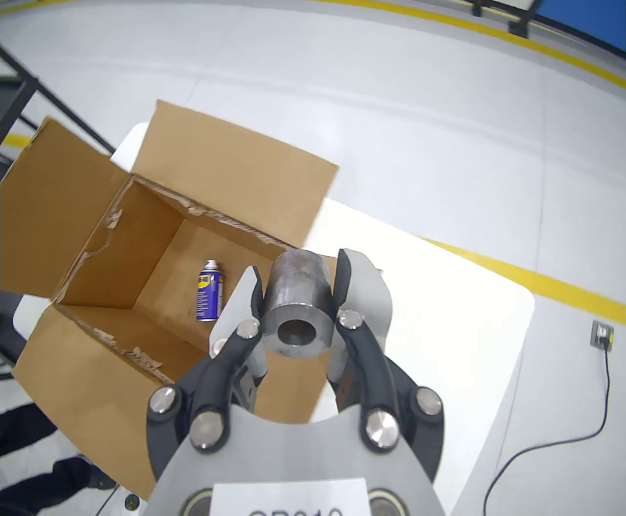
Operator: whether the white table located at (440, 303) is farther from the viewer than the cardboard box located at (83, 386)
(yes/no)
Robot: Yes.
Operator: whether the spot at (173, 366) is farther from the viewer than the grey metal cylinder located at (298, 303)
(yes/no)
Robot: Yes.
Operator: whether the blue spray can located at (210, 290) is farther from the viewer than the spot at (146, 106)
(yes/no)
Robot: No.
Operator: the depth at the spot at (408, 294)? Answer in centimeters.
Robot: Approximately 43.5 cm.
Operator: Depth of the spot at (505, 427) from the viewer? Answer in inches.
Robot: Close to 31.8 in.
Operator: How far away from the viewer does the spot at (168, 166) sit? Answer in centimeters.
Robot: 34.8 cm, roughly.
